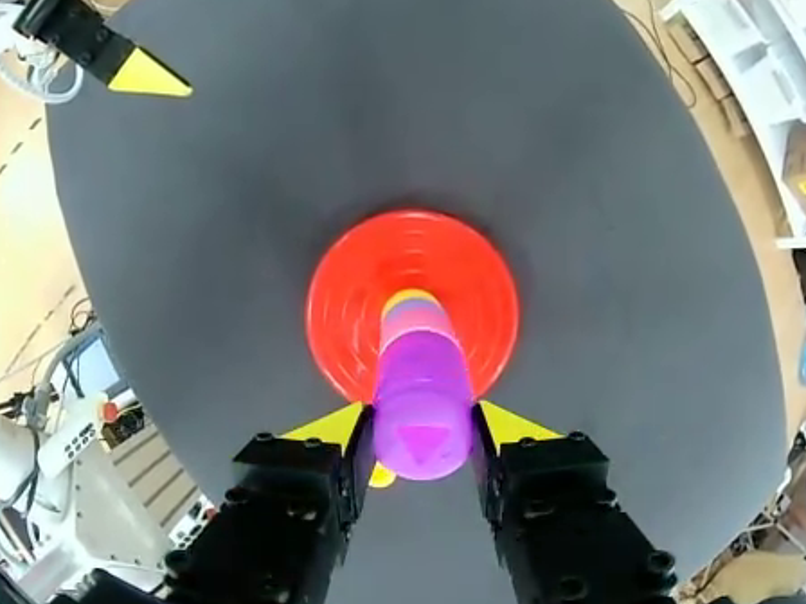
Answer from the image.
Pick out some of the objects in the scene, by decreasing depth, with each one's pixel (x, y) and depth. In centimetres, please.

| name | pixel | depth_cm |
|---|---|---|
| cardboard box | [738, 126] | 107.4 |
| cardboard box | [688, 42] | 106.7 |
| cardboard box | [711, 76] | 106.5 |
| red plate | [382, 256] | 28.6 |
| yellow object | [141, 72] | 10.4 |

